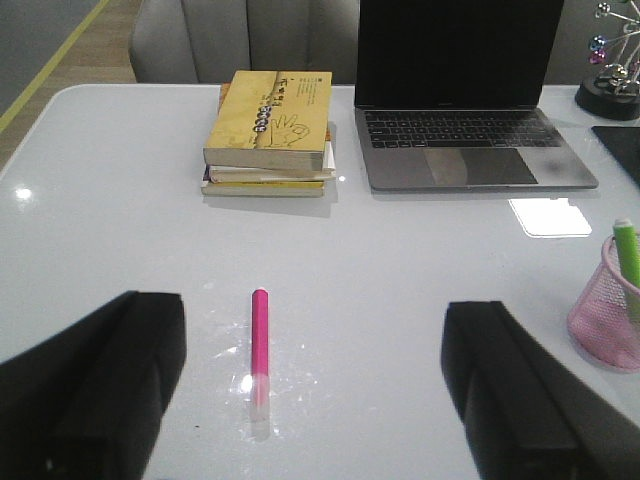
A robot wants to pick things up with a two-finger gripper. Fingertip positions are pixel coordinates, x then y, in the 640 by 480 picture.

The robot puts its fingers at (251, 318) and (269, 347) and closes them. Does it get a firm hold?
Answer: No

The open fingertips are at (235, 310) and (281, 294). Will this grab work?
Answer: Yes

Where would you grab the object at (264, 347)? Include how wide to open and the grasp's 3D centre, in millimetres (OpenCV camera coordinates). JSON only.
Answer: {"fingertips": [[240, 333], [279, 331]], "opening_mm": 37, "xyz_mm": [-57, 108, 464]}

